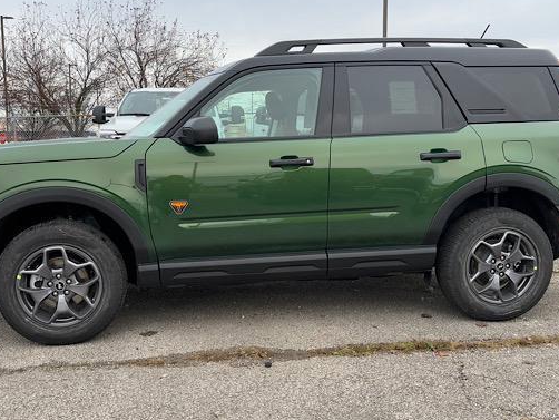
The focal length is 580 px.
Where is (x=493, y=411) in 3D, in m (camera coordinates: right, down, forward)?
(1.03, 0.97, 2.81)

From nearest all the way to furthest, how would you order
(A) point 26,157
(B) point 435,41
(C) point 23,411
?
(C) point 23,411 → (A) point 26,157 → (B) point 435,41

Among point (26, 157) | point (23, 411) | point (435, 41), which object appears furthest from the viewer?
point (435, 41)

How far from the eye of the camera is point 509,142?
4.02 meters

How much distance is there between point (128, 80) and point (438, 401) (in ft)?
86.8

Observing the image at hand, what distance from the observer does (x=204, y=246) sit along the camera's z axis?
3694 mm

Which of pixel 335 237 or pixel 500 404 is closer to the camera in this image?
pixel 500 404

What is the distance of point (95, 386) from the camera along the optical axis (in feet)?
10.0

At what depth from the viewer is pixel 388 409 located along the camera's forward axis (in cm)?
283

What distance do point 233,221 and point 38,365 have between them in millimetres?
1449

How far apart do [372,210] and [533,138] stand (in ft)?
4.07

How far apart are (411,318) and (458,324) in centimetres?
32

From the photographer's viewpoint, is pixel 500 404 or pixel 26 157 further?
pixel 26 157

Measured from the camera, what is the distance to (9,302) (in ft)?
11.5

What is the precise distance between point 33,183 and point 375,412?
2.38 m

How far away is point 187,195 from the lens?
3.61 metres

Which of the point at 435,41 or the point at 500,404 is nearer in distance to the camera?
the point at 500,404

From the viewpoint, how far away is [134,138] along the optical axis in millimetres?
3722

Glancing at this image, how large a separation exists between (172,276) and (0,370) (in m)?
1.13

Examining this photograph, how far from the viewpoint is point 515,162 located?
401 centimetres

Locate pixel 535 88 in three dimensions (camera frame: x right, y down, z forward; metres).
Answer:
(1.79, -0.85, 4.15)

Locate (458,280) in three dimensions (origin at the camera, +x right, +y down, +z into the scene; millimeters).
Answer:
(1220, 480, 4002)

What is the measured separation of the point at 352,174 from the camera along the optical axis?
12.5 feet
